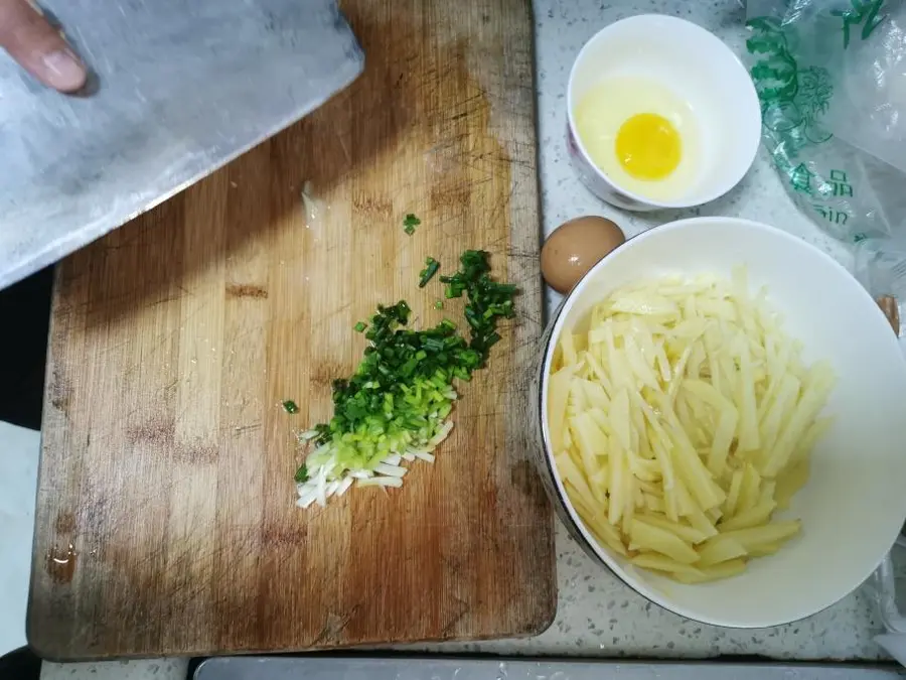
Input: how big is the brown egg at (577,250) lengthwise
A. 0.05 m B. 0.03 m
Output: A
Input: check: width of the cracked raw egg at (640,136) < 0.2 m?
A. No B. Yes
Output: B
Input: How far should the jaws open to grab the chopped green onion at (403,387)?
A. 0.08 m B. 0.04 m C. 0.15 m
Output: A
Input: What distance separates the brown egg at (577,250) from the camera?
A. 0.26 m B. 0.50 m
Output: B
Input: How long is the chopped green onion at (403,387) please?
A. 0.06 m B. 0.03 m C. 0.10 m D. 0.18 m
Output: D
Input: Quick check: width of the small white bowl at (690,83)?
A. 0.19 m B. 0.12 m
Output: B
